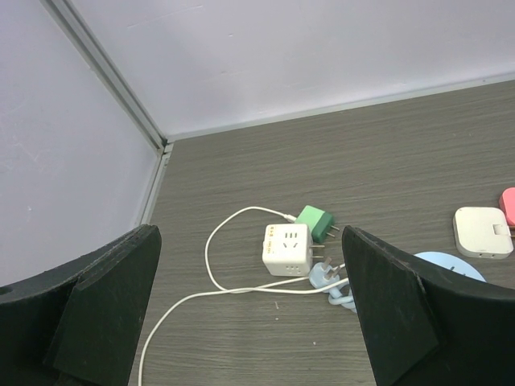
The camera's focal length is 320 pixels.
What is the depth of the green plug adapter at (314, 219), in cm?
44.8
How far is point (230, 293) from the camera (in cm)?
44.5
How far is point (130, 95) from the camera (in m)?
0.643
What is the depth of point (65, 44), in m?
0.516
